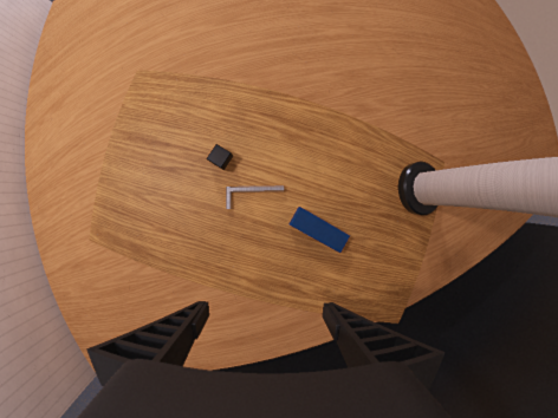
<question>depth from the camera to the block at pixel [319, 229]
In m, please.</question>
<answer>The camera is 0.308 m from the block at pixel [319, 229].</answer>
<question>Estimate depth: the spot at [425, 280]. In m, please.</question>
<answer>Roughly 0.347 m from the viewpoint.</answer>
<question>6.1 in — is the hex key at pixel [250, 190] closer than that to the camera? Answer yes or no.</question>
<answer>No</answer>
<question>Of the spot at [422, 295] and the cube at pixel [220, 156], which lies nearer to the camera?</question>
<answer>Looks like the cube at pixel [220, 156].</answer>
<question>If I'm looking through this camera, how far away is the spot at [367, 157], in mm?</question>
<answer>Estimated at 328 mm.</answer>
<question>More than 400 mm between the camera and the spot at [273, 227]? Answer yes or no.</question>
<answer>No</answer>
